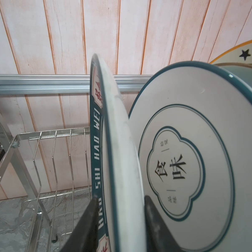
[INFO] end effector aim correction toward the green-lettered plate seen at (115, 153): 0.4 centimetres to the left / 4.5 centimetres up
